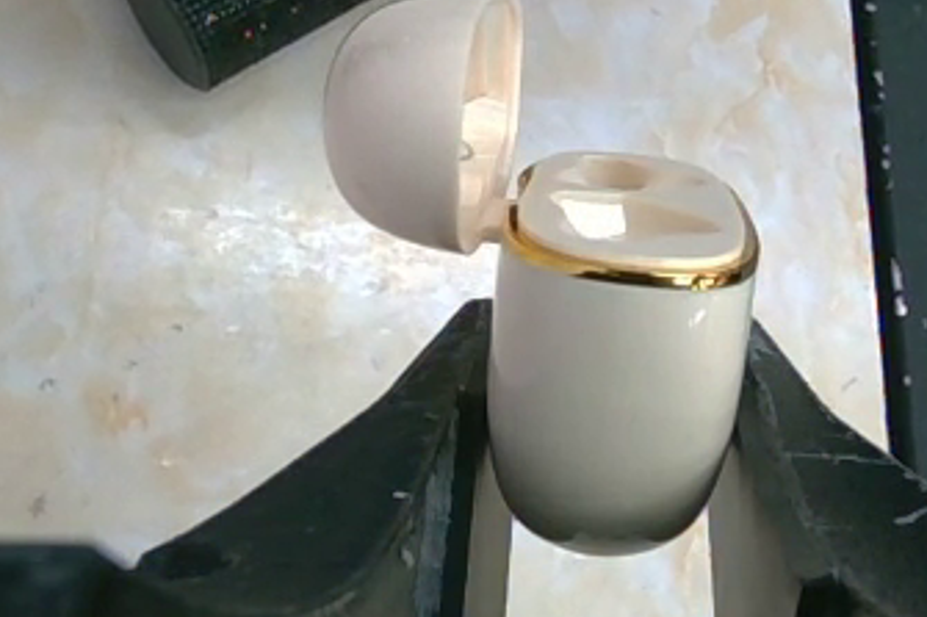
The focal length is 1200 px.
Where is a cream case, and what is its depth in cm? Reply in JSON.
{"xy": [623, 231], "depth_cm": 9.8}
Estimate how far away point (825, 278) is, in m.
0.356
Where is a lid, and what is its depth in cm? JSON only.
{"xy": [427, 62], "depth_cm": 12.0}
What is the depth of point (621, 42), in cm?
35.7
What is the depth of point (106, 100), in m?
0.296
